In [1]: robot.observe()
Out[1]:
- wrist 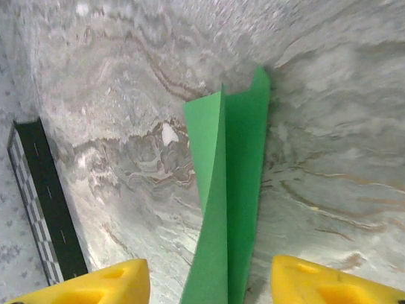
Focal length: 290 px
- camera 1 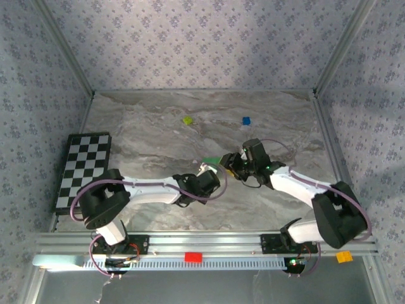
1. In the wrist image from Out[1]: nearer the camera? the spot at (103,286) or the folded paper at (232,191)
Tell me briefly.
The spot at (103,286) is the nearer one.
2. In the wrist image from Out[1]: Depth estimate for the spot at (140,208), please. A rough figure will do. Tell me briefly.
Maybe 0.30 metres.
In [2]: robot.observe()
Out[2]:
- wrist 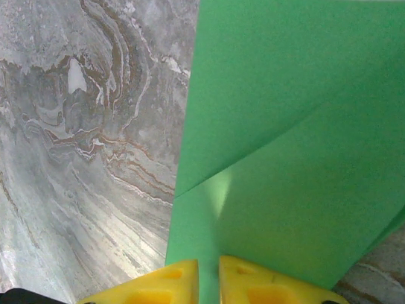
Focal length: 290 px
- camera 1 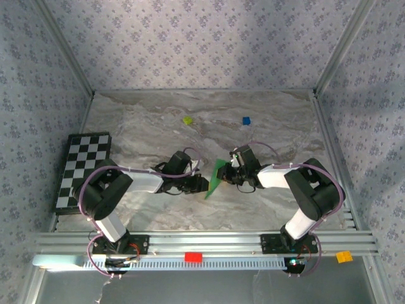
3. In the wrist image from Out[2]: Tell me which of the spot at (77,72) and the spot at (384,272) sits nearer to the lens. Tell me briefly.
The spot at (384,272), it seems.
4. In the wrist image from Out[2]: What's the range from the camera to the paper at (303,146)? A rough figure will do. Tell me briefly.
0.07 metres, roughly.
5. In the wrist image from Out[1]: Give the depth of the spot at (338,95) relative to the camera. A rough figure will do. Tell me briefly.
The camera is 0.13 metres from the spot at (338,95).
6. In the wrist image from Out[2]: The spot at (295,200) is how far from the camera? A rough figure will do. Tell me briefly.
Estimated at 0.07 metres.
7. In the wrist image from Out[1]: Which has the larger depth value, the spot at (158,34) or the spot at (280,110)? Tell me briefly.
The spot at (158,34), it's more distant.
